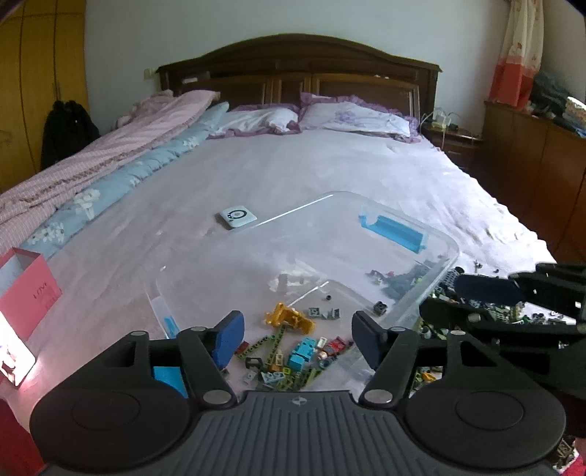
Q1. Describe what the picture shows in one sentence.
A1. A black gripper is over a clear plastic bin holding small colourful pieces, on a bed with a pale sheet and a dark wooden headboard, with more small pieces scattered to the right.

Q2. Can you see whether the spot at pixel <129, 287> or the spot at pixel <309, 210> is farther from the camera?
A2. the spot at pixel <309, 210>

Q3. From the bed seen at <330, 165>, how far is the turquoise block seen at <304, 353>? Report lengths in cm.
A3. approximately 75 cm

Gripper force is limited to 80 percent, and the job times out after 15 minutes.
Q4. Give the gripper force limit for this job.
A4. The gripper force limit is 80 percent.

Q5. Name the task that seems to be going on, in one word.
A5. Sorting

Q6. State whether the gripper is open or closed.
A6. The gripper is open.

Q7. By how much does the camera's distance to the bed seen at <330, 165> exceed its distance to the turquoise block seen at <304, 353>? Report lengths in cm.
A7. approximately 62 cm

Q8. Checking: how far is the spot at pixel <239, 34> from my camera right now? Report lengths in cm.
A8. approximately 150 cm

